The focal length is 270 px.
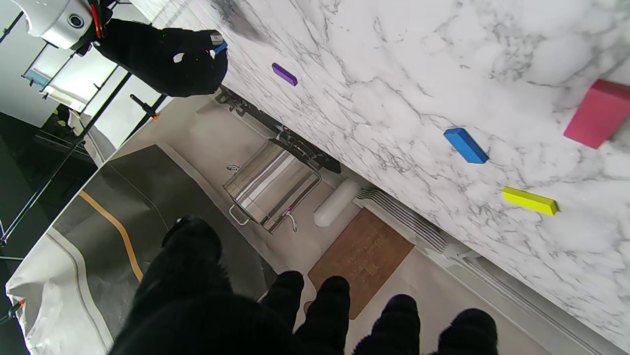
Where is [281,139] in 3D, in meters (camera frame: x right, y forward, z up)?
(-0.094, 0.926, 0.169)

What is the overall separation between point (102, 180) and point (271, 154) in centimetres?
70.7

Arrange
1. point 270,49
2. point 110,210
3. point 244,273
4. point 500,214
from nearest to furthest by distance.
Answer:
point 500,214 → point 270,49 → point 244,273 → point 110,210

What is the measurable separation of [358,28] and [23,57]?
5.91 m

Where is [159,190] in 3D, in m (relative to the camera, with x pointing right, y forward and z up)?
(-0.541, 0.971, -0.005)

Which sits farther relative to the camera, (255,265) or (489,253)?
(255,265)

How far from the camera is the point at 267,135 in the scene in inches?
37.87

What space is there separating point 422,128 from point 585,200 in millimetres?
145

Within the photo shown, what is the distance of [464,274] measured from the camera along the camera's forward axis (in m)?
0.61

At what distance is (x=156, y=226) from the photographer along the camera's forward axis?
2.978ft

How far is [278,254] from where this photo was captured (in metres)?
0.76

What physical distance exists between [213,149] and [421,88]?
905 mm

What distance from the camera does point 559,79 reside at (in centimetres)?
14.3

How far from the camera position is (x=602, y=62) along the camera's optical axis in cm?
12.2

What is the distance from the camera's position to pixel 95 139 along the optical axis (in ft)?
9.57

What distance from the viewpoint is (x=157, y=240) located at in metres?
0.88

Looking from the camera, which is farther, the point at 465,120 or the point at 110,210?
the point at 110,210

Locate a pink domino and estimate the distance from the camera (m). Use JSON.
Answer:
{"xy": [596, 114], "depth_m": 0.138}
